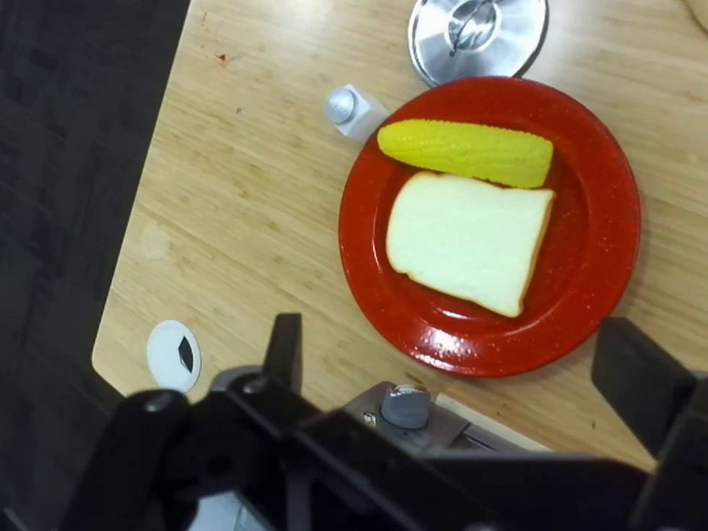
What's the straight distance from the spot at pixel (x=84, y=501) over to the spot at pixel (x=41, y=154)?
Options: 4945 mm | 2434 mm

2434 mm

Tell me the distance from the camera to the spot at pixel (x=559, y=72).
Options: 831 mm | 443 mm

443 mm

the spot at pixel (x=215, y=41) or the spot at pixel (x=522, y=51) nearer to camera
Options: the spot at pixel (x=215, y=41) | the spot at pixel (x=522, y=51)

the spot at pixel (x=522, y=51)

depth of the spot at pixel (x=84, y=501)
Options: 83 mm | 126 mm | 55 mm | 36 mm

83 mm

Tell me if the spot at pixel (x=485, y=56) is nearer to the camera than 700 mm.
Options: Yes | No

Yes

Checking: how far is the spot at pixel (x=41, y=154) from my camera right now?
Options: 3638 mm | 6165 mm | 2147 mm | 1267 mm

2147 mm

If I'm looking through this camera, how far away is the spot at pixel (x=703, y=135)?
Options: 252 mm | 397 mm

397 mm

